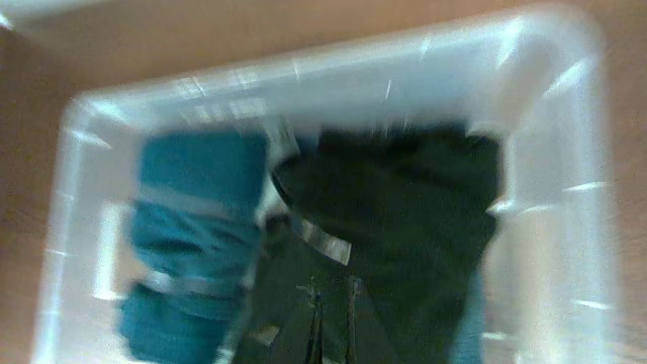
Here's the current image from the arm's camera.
Q: State how much farther from the camera the spot at pixel (x=29, y=338) is than the spot at pixel (x=472, y=152).
[A] 39 centimeters [B] 26 centimeters
A: B
Q: State how much farther from the camera the spot at pixel (x=108, y=248) is than the spot at pixel (x=587, y=233).
[A] 7 centimeters [B] 13 centimeters
A: A
Q: State how much farther from the camera the spot at pixel (x=65, y=59) is than the spot at pixel (x=203, y=221).
[A] 18 centimeters [B] 32 centimeters [C] 6 centimeters [D] 10 centimeters
A: B
Q: What distance separates the spot at pixel (x=193, y=314) from the camera?
[A] 42 centimeters [B] 26 centimeters
A: B
